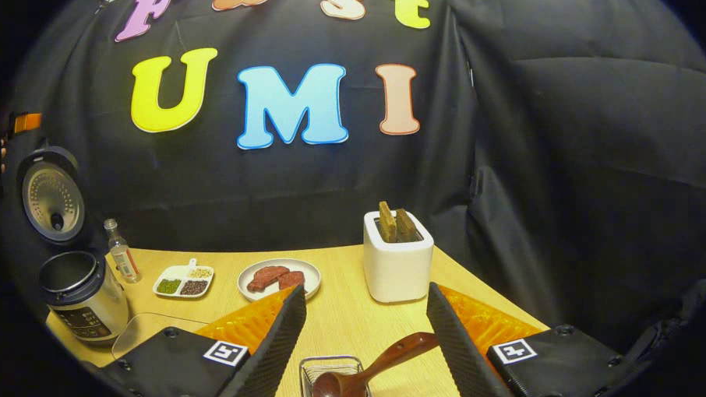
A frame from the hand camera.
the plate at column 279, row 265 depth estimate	641 mm
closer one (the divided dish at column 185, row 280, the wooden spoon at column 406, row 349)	the wooden spoon
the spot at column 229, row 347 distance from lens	67 mm
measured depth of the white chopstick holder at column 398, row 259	453 mm
